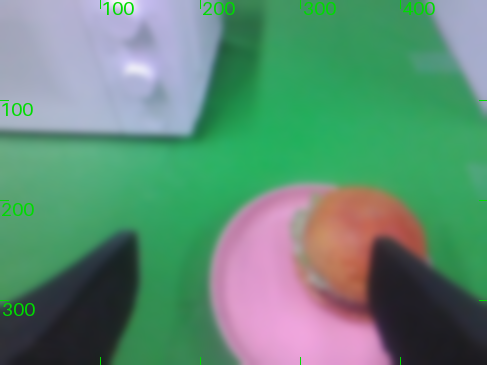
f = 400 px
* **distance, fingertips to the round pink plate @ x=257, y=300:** 11.0 inches
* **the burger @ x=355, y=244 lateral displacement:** 3.1 inches right
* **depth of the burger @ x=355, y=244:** 12.2 inches
